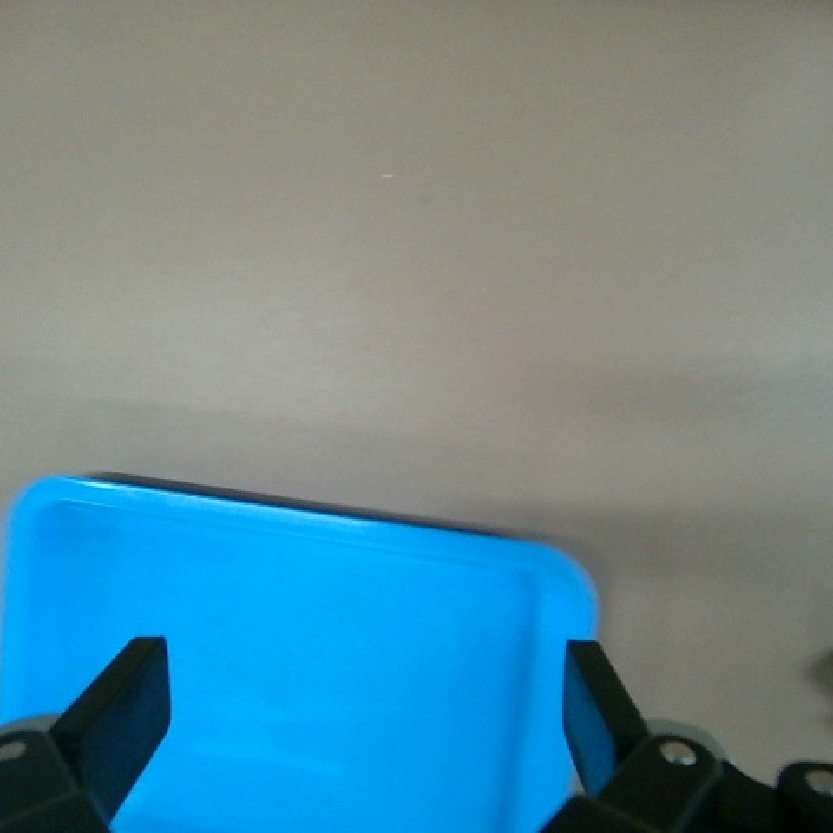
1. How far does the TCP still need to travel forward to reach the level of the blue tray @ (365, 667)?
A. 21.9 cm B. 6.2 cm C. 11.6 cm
A.
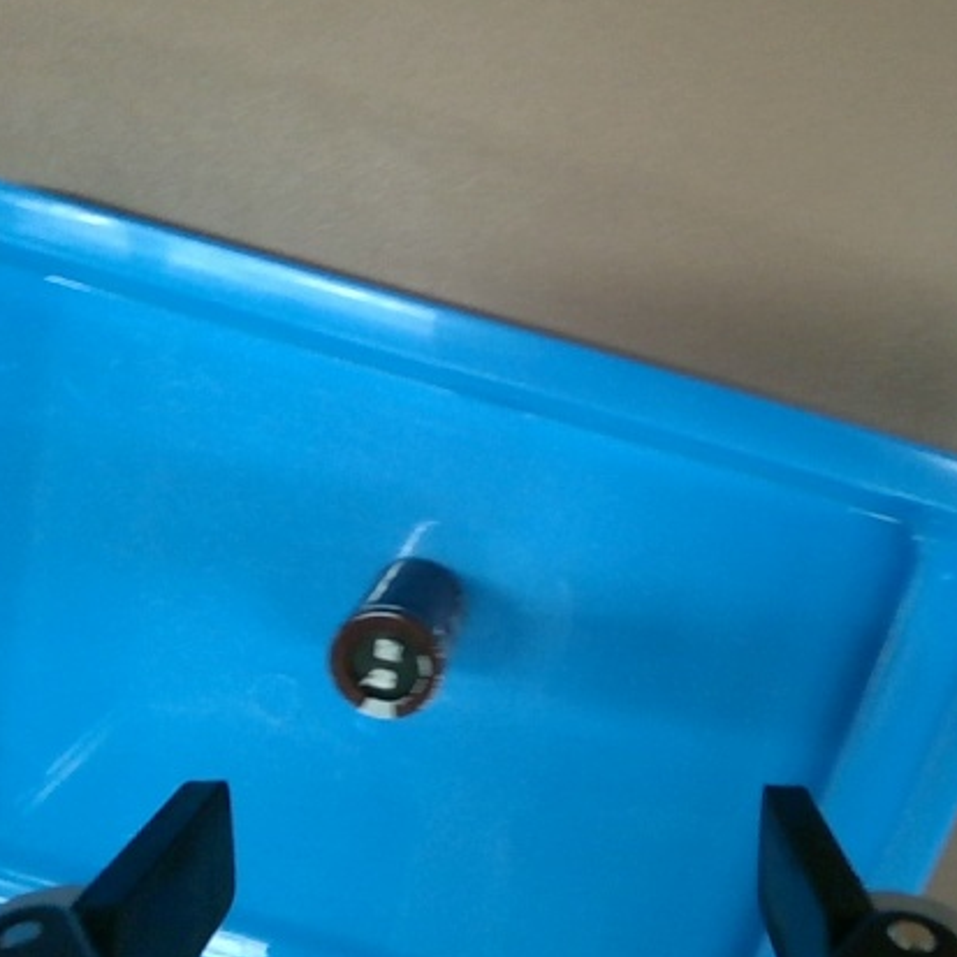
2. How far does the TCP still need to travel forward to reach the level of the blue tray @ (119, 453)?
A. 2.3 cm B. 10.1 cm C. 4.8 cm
B.
